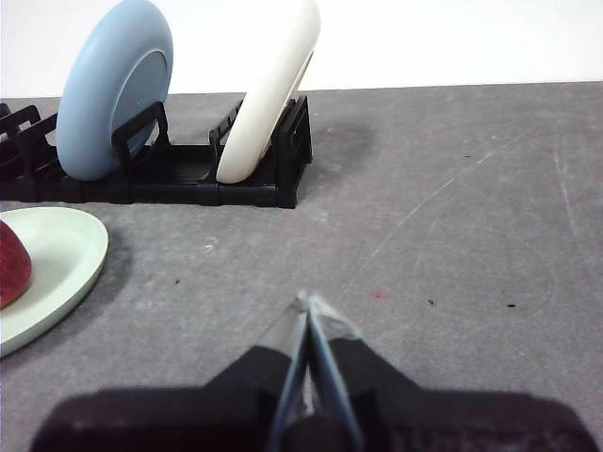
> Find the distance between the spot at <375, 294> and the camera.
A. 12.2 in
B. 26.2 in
A
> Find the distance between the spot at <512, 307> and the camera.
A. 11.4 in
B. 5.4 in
A
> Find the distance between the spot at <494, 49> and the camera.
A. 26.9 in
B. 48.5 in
A
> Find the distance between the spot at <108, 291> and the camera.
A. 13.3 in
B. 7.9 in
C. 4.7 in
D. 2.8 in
A
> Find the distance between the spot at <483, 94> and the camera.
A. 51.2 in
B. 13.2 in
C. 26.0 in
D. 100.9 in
C
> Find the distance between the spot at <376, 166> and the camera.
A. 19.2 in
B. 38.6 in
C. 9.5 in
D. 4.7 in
A
